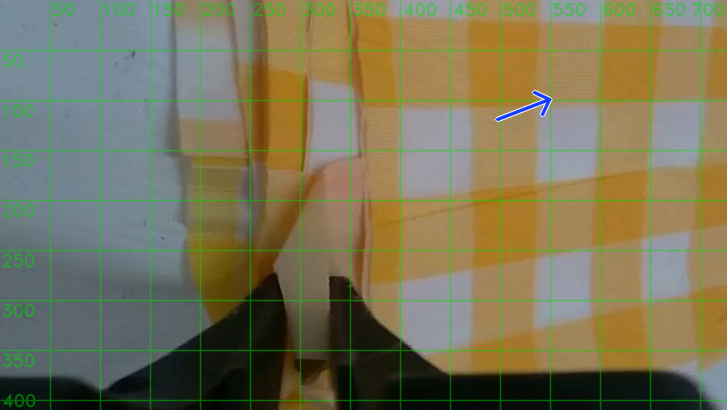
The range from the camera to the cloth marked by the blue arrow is 170 mm.
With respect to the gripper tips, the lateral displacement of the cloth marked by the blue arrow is 75 mm to the right.
